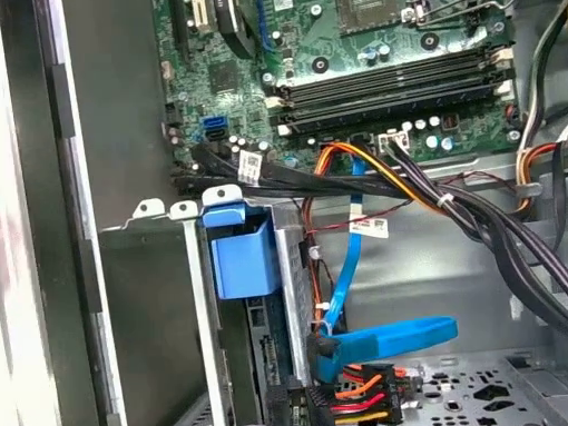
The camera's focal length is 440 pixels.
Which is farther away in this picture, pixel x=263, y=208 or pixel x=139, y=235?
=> pixel x=139, y=235
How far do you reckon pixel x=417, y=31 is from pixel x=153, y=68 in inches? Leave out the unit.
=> 7.5
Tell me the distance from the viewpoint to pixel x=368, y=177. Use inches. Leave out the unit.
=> 10.7
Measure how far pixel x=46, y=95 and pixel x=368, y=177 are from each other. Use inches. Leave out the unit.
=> 7.0
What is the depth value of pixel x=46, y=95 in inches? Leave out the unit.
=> 7.2
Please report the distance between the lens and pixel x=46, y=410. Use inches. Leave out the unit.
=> 14.9
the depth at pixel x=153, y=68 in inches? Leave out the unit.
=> 12.9
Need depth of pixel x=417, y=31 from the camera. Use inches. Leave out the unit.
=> 12.3
